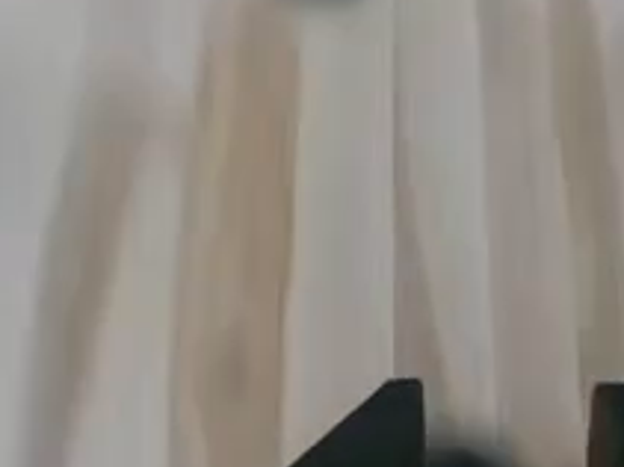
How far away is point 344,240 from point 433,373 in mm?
58

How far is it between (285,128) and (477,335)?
105 millimetres

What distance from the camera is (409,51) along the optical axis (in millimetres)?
385

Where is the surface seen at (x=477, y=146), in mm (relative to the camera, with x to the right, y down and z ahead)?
(68, -35, 385)

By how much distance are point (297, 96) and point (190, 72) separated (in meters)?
0.040

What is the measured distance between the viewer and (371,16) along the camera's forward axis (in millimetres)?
382

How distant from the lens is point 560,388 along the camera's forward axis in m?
0.367

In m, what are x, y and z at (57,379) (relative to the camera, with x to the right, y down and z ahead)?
(-0.074, 0.044, 0.293)

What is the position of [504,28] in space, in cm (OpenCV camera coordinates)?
(8.4, -8.9, 41.0)

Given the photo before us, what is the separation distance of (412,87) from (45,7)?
0.138 m

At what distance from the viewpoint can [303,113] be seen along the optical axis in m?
0.356

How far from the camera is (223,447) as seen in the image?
30.7 centimetres

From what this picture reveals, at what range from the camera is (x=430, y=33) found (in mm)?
392

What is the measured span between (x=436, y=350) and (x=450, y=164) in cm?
7.6

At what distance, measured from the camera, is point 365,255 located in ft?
1.144

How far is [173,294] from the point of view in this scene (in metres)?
0.315

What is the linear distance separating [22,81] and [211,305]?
0.093 m

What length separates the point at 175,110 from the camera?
335 millimetres
